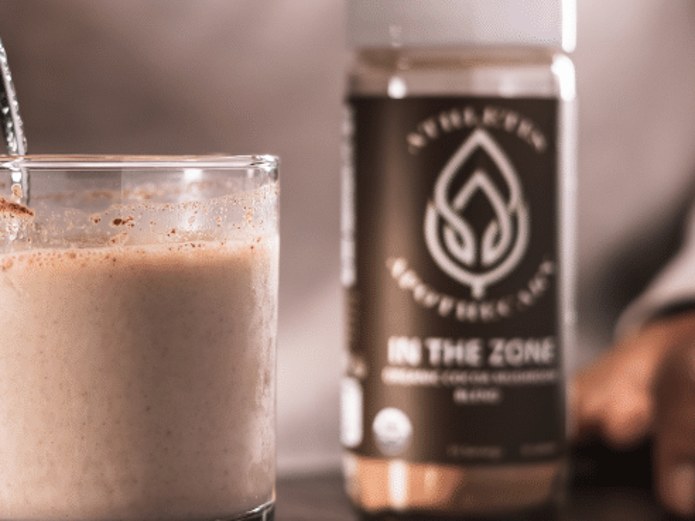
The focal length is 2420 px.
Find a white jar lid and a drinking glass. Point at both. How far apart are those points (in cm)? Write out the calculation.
White jar lid: pixel (461, 6), depth: about 57.5 cm
Drinking glass: pixel (91, 376), depth: about 49.7 cm
Gap in the image plane: about 11.9 cm
Depth gap = 57.5 - 49.7 = 7.8 cm
Straight-line distance = sqrt(gap in the image plane^2 + depth gap^2) = sqrt(11.9^2 + 7.8^2) = 14.2 cm
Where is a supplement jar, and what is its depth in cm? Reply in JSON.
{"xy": [456, 244], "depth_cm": 57.0}
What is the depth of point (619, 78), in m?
0.809
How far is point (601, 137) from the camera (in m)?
0.814
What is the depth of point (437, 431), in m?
0.572
